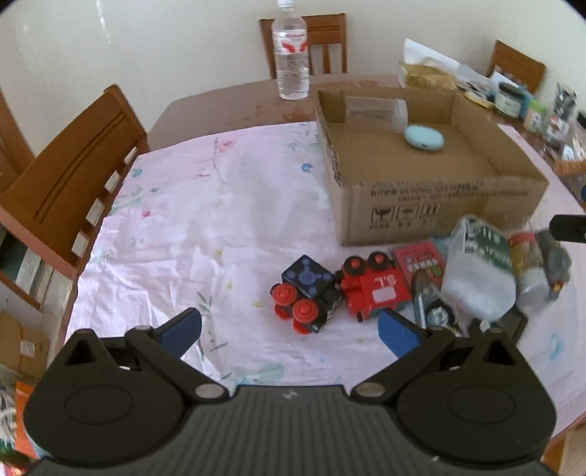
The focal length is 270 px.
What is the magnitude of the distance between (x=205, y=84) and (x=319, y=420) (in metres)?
1.424

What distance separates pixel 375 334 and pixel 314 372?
0.190ft

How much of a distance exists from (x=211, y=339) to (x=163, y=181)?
0.260 meters

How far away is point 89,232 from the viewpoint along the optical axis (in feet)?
1.280

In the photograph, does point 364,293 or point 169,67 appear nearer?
point 364,293

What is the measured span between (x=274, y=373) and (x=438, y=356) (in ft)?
0.491

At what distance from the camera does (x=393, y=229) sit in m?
0.243

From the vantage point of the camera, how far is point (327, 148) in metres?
0.246

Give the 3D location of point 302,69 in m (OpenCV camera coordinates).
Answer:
(0.025, -0.350, 0.457)

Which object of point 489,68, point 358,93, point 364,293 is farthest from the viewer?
point 489,68

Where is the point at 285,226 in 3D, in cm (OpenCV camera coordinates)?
(-0.4, -2.1, 28.4)

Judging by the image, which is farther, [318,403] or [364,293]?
[364,293]

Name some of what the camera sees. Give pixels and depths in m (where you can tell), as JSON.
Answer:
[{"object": "green label", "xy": [480, 271], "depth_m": 0.167}, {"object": "black toy train car", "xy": [310, 293], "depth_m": 0.207}, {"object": "water bottle", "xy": [290, 51]}, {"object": "red toy train car", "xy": [374, 287], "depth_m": 0.204}, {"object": "pale blue oval case", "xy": [424, 137], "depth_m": 0.321}, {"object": "open cardboard box", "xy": [432, 205], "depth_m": 0.219}]

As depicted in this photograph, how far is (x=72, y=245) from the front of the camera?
340 millimetres

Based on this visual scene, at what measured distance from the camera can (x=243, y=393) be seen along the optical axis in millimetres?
58

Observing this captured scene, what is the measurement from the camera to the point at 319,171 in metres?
0.338

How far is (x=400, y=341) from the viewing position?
0.358ft

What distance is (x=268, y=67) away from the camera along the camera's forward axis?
1097 millimetres
